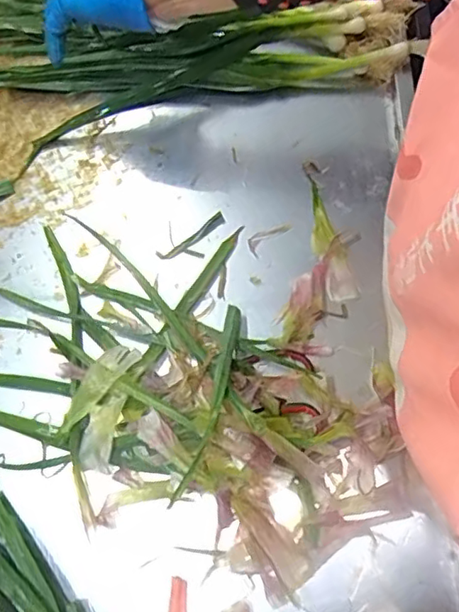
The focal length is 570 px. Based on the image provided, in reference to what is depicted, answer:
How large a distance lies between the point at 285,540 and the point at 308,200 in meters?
0.330

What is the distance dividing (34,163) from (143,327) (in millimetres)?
241

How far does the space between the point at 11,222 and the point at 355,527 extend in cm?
46.1

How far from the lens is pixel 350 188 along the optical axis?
596 mm

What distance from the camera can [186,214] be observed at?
60.0cm

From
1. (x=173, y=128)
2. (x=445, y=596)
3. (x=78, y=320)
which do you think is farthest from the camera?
(x=173, y=128)

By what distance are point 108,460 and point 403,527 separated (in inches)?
10.42

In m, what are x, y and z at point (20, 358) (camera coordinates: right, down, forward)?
(-0.209, 0.051, 0.570)

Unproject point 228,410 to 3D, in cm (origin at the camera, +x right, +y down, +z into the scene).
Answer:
(-0.1, 9.1, 50.2)

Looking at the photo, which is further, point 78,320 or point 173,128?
point 173,128

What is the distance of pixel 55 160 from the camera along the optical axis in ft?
2.065

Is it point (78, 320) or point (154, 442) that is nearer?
point (154, 442)

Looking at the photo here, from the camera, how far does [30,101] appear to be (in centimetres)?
65.4

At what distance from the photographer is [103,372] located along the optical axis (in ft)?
1.733

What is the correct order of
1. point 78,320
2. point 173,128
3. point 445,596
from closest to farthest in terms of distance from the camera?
point 445,596, point 78,320, point 173,128

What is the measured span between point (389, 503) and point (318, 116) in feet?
1.350

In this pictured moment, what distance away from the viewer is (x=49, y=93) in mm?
654

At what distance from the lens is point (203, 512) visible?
19.98 inches

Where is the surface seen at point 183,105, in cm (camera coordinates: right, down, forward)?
(-5.3, -23.1, 63.9)

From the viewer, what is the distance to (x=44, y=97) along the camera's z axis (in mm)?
654

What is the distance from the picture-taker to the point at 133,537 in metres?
0.512

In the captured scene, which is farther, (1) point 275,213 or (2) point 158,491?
(1) point 275,213

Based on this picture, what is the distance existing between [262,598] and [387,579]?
107 millimetres
